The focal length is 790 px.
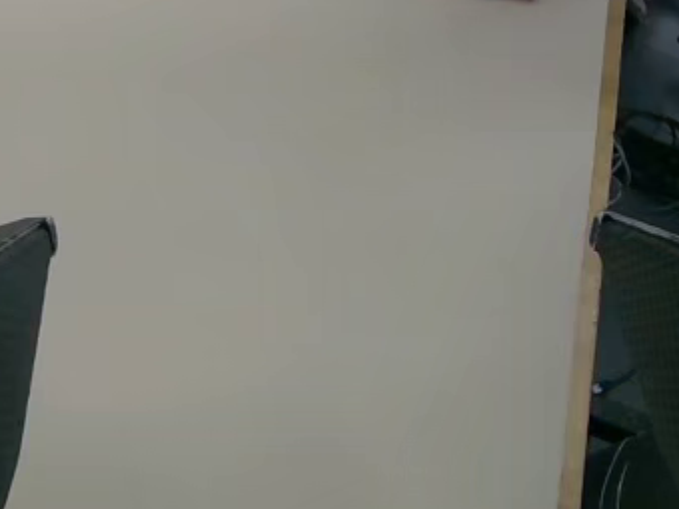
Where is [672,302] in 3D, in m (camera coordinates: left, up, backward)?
(-0.035, -0.005, -0.090)

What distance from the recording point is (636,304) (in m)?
0.098

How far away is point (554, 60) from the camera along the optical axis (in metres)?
0.374

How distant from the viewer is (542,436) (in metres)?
0.217

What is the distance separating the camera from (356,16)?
1.244 ft

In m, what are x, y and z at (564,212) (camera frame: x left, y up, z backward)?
(-0.079, 0.015, -0.291)

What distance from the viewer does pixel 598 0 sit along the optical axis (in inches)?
16.92

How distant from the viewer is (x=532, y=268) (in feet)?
0.866

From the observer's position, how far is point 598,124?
0.339 metres

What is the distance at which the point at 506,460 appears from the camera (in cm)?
20.9

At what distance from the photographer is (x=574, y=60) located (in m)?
0.376
